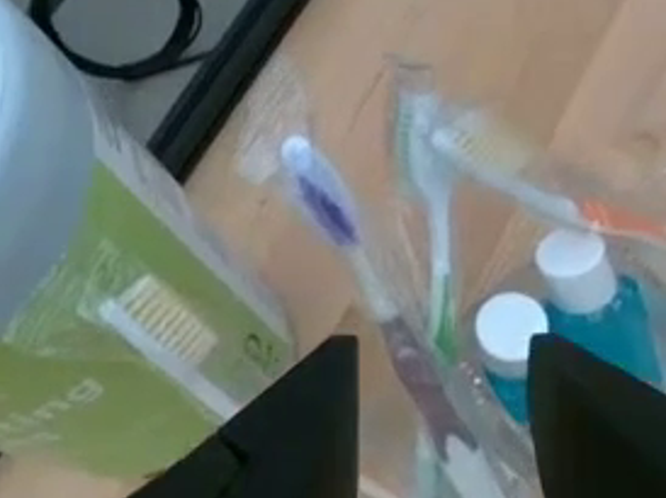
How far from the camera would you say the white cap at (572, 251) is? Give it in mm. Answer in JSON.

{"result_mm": 254}

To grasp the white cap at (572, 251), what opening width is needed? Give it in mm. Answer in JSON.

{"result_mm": 21}

